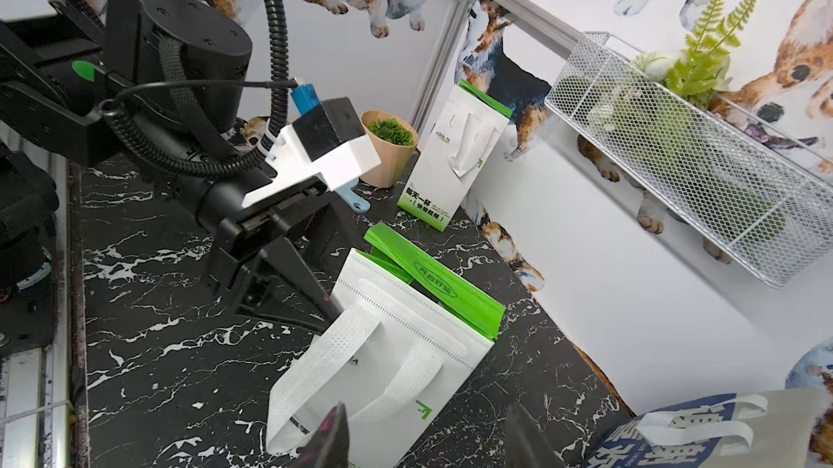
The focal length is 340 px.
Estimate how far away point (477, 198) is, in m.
0.86
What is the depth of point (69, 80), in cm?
21.2
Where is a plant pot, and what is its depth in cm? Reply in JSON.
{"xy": [387, 179], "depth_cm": 75.0}
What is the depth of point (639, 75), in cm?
44.9
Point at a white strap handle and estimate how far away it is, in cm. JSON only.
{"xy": [655, 428], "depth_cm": 42.2}
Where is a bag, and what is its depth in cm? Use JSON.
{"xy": [702, 463], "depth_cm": 33.6}
